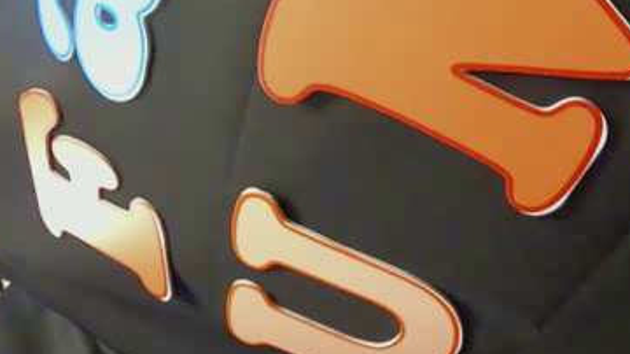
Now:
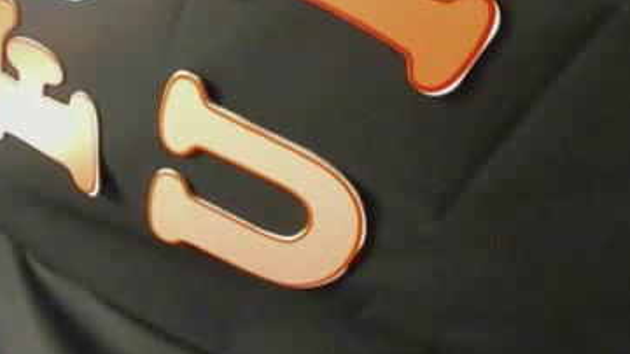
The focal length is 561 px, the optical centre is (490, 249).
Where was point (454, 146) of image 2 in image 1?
[554, 261]
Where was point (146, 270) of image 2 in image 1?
out of view
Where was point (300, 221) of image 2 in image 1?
[390, 331]
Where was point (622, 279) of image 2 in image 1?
out of view
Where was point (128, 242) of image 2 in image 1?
[205, 338]
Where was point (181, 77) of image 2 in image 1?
[251, 195]
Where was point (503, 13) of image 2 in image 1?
[610, 125]
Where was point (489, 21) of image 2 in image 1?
[595, 135]
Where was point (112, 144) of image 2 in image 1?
[182, 253]
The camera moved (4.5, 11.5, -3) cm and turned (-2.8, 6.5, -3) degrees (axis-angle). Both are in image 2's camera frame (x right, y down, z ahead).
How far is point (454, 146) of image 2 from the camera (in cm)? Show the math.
Match in image 1: (554, 261)
Lens distortion: too large to triangulate
Depth by eye ~ 61.9 cm
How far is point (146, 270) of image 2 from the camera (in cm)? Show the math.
Match in image 1: out of view, so can't triangulate
Depth by eye ~ 85.1 cm
